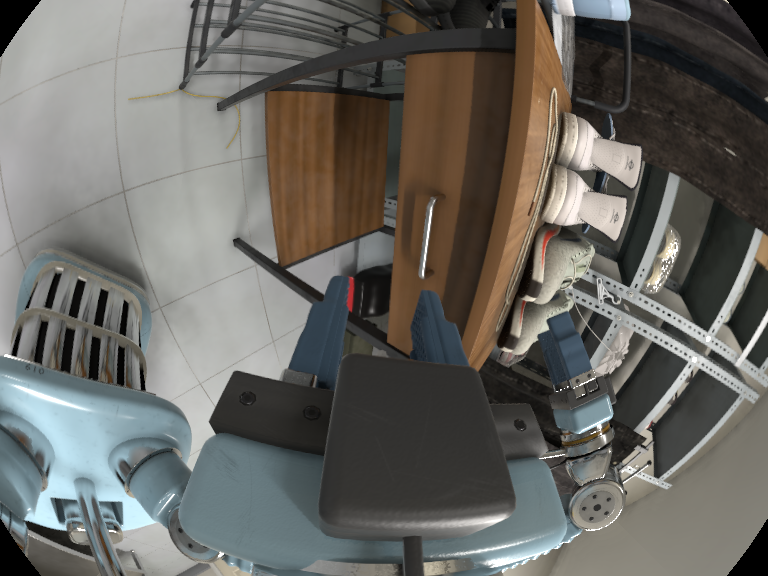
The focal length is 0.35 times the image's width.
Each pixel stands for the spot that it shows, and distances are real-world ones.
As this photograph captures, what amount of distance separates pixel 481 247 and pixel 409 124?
16.6 centimetres

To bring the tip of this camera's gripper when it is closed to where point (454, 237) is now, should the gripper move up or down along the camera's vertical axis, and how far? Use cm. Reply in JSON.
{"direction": "up", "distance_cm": 6.8}

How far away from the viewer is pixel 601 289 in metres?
0.619

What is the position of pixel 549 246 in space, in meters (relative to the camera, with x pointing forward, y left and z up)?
(0.382, -0.272, 0.068)

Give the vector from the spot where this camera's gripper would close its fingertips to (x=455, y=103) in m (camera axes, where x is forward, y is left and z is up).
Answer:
(0.071, -0.076, 0.201)

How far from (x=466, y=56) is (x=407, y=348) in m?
0.420

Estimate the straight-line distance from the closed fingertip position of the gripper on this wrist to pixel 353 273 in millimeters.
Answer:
1291

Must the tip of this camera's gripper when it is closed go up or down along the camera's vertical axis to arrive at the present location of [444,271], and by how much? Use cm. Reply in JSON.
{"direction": "up", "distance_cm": 3.0}

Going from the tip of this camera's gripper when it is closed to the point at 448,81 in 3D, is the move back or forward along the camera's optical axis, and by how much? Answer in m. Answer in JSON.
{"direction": "forward", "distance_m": 0.062}

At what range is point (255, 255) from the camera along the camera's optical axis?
2.413 feet

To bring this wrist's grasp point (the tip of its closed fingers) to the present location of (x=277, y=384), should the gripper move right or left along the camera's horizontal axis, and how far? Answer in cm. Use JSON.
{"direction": "left", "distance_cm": 2.8}

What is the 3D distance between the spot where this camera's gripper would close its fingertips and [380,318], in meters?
1.708

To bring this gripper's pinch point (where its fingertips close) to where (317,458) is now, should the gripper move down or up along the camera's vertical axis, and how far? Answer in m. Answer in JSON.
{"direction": "down", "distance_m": 0.030}

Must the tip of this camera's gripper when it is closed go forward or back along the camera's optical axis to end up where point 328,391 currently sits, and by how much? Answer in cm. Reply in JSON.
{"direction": "back", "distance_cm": 8.8}

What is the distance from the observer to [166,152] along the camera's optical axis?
1.728ft

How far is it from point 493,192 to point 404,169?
115mm

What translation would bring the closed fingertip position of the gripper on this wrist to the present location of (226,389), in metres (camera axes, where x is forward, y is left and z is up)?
(-0.097, 0.041, -0.018)

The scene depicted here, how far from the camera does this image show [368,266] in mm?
1313

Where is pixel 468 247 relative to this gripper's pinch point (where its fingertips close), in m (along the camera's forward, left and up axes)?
(0.138, -0.098, 0.055)

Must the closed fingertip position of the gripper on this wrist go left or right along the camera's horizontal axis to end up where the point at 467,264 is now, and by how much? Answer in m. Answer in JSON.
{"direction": "right", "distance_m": 0.099}
